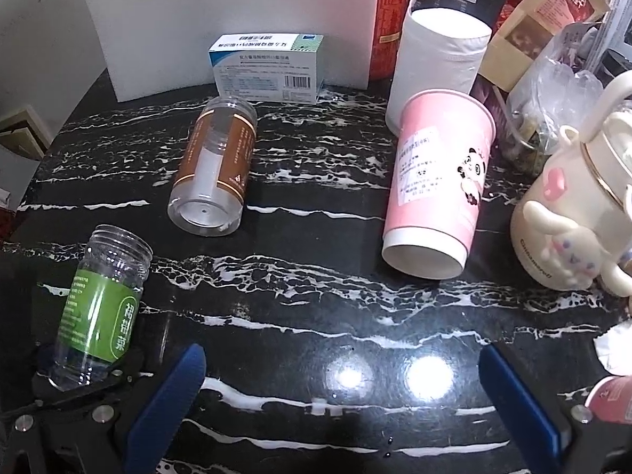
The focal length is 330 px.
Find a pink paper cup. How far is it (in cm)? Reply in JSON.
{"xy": [440, 186], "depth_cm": 21.5}
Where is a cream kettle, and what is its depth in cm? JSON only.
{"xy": [599, 208], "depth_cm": 16.2}
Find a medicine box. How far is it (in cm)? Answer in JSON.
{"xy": [267, 67], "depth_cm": 31.0}
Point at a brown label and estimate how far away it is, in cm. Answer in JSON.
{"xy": [237, 158], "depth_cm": 24.8}
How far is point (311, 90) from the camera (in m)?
0.335
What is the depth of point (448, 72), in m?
0.242
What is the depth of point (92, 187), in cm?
29.3
